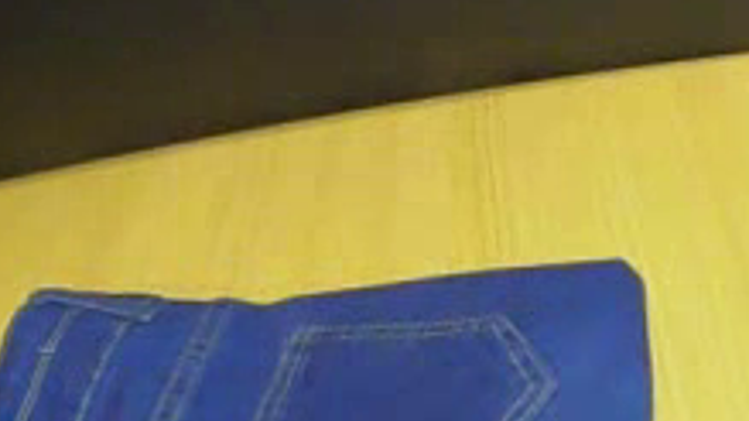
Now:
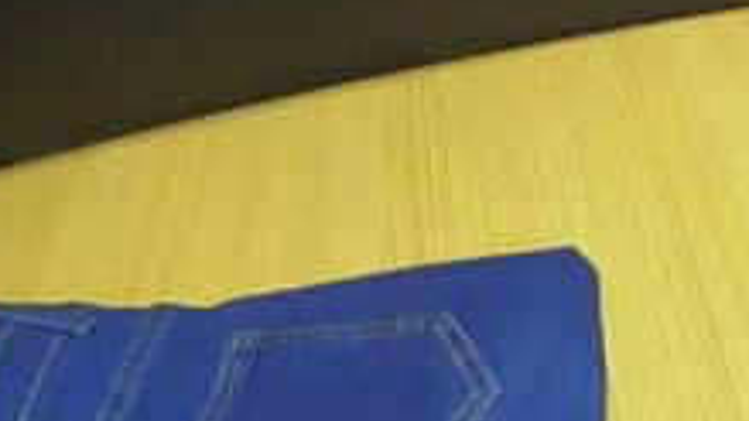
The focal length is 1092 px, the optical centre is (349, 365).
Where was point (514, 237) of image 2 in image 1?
[569, 249]
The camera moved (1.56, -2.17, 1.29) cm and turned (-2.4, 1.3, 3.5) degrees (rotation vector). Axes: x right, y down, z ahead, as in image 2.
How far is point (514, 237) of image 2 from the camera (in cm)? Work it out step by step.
In image 1: (569, 249)
Lens distortion: too large to triangulate
Depth by eye ≈ 47.7 cm
